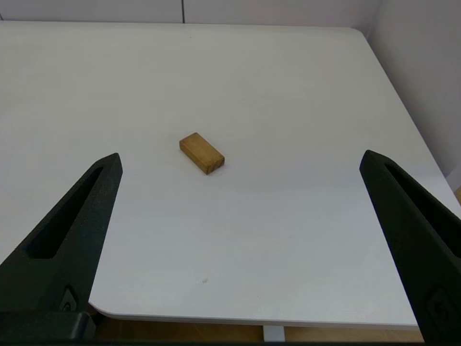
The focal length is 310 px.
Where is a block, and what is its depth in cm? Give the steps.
Pixel: (203, 154)
Endpoints: (193, 161), (209, 144)
Size in pixels = sqrt((209 - 193)^2 + (161 - 144)^2) = 23 px
True size ≈ 3.1 cm
Distance from the camera = focal length * true size / size in pixels = 310 * 3.1 / 23 = 41.8 cm
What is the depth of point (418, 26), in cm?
49.2
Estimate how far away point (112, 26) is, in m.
0.659
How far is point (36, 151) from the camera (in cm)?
41.9
